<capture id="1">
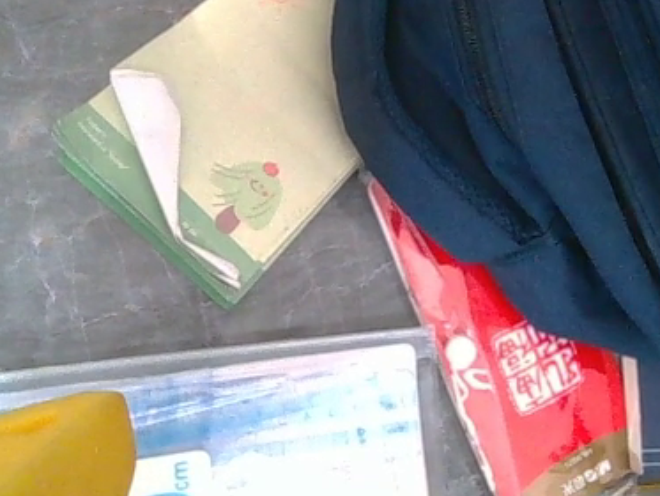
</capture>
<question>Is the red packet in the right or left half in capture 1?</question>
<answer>right</answer>
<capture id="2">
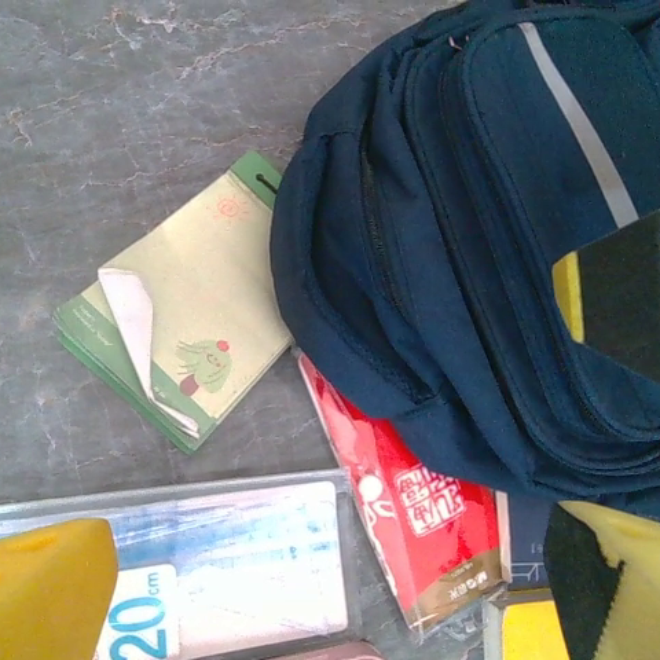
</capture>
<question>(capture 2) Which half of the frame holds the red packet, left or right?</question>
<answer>right</answer>
